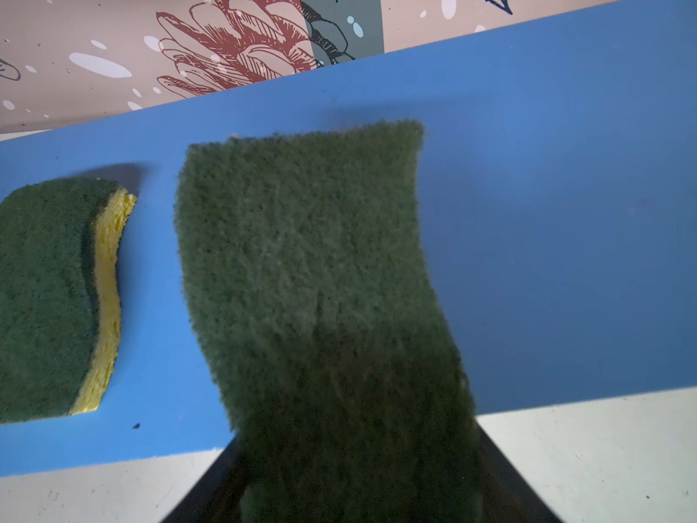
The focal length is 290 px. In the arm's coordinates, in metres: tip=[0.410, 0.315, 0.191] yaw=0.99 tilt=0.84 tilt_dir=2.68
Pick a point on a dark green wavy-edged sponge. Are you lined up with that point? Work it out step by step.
Dark green wavy-edged sponge: pixel (38, 320)
Going straight down, the gripper lands at: (369, 412)
Gap right in the picture: about -0.149 m
Gap up in the picture: about 0.037 m
Picture right, in the arm's axes = (cos(yaw), sin(yaw)) = (cos(0.99), sin(0.99)) = (0.549, 0.836)
Picture up, in the arm's axes = (-sin(yaw), cos(yaw)) = (-0.836, 0.549)
Move = gap right * picture right + gap up * picture up = -0.149 * (0.549, 0.836) + 0.037 * (-0.836, 0.549) = (-0.113, -0.104) m
Goal = tip + move = (0.410, 0.315) + (-0.113, -0.104) = (0.297, 0.211) m
Length of the move = sqrt((-0.113)^2 + (-0.104)^2) = 0.154 m
Lined up (within 0.02 m)? 0.154 >= 0.02, so no
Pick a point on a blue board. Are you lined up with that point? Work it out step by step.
Blue board: pixel (598, 180)
Going straight down, the gripper lands at: (369, 412)
Gap right in the picture: about 0.117 m
Gap up in the picture: about 0.098 m
Picture right, in the arm's axes = (cos(yaw), sin(yaw)) = (cos(0.99), sin(0.99)) = (0.549, 0.836)
Picture up, in the arm's axes = (-sin(yaw), cos(yaw)) = (-0.836, 0.549)
Move = gap right * picture right + gap up * picture up = 0.117 * (0.549, 0.836) + 0.098 * (-0.836, 0.549) = (-0.018, 0.152) m
Goal = tip + move = (0.410, 0.315) + (-0.018, 0.152) = (0.392, 0.467) m
Length of the move = sqrt((-0.018)^2 + 0.152^2) = 0.153 m
Lined up (within 0.02 m)? 0.153 >= 0.02, so no
